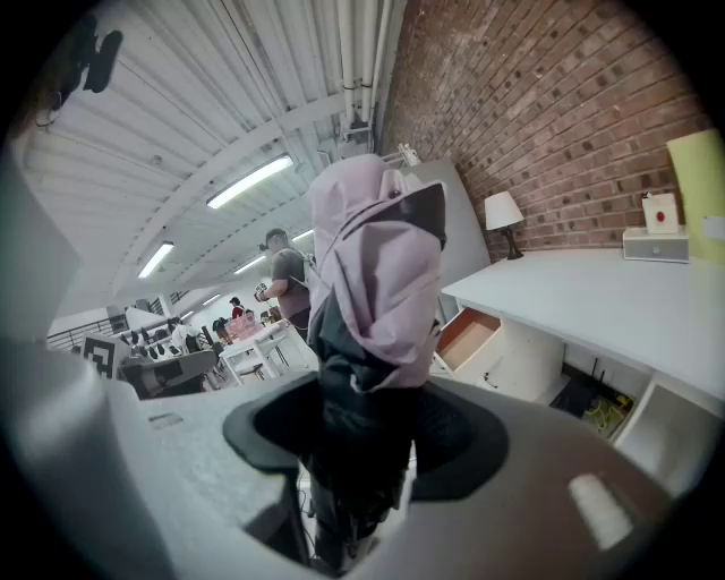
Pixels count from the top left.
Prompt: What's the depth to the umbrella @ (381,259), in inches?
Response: ~2.9 in.

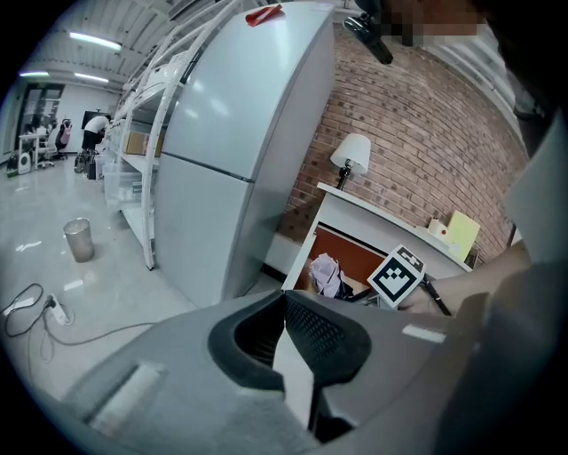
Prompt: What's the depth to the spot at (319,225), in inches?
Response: ~14.5 in.

